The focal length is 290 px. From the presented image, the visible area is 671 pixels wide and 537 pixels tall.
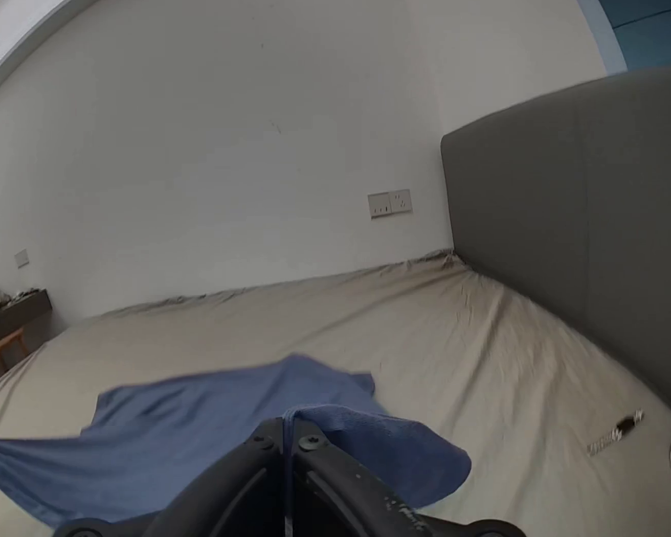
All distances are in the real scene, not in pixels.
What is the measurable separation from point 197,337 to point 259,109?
2.969 feet

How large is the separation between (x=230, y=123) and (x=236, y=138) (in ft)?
0.24

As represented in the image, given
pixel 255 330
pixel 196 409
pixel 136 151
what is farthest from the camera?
pixel 136 151

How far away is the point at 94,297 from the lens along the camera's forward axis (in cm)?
119.7

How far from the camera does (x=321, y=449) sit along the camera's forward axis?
7.6 centimetres

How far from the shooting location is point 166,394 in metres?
0.48

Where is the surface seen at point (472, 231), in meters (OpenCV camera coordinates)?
(0.489, -0.136, 0.966)

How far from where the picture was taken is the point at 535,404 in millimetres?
349

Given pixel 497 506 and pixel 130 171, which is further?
pixel 130 171

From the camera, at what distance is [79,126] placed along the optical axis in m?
0.97

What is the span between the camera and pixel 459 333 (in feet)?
1.98

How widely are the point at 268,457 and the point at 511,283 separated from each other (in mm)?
875

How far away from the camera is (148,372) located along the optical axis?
23.95 inches

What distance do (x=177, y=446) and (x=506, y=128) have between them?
0.97 metres

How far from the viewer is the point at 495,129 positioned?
67.0 cm

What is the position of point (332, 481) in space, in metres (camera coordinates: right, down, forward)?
(0.001, 0.054, 0.061)

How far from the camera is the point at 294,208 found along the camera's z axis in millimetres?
1155

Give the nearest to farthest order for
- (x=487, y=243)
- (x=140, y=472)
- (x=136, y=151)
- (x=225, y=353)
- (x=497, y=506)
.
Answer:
(x=497, y=506), (x=140, y=472), (x=225, y=353), (x=487, y=243), (x=136, y=151)

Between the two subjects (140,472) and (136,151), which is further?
(136,151)

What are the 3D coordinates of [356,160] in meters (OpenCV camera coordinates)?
(0.090, -0.432, 1.120)

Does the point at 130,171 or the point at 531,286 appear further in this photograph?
the point at 130,171

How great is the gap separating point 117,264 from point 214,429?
121.5cm

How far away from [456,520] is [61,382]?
3.410 feet
